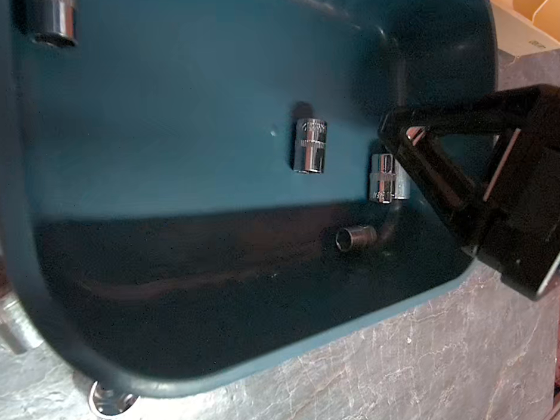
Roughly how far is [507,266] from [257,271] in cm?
11.6

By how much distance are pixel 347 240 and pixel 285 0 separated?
130mm

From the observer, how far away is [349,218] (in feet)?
0.827

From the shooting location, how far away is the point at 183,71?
0.180 meters

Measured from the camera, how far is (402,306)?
18.4 cm

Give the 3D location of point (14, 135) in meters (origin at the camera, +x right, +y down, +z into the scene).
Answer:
(-0.055, -0.015, 0.089)

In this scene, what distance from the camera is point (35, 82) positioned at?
0.146m

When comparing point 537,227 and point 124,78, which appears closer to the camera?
point 537,227

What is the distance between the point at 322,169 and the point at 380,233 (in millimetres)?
78

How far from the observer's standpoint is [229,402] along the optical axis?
0.205 m

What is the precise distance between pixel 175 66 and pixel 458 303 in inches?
12.13

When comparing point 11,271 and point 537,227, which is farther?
point 537,227

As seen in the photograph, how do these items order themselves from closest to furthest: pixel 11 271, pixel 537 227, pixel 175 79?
pixel 11 271, pixel 537 227, pixel 175 79

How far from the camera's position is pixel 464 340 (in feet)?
1.212

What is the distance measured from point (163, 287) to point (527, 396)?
52.0cm

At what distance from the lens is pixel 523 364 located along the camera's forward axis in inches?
18.68

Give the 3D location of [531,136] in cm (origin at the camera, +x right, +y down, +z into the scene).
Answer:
(9.2, -2.5, 14.2)

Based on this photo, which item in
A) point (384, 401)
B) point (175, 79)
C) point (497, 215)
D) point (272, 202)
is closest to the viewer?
point (497, 215)

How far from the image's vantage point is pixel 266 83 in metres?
0.208

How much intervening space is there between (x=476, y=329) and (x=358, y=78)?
0.273 m

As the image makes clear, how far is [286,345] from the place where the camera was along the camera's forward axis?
0.140 meters

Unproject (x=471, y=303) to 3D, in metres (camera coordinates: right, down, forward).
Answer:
(0.186, 0.085, 0.375)
